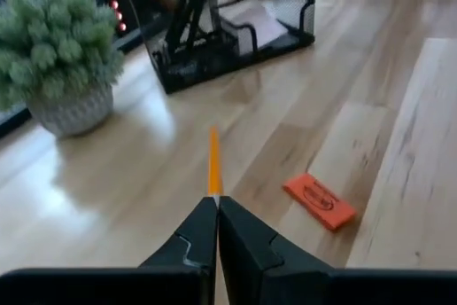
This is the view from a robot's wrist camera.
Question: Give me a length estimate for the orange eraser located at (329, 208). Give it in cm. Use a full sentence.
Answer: The span of the orange eraser located at (329, 208) along its longest direction is 4.5 centimeters.

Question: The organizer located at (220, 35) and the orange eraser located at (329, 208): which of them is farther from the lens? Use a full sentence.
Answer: Between the organizer located at (220, 35) and the orange eraser located at (329, 208), the more distant from the lens is the organizer.

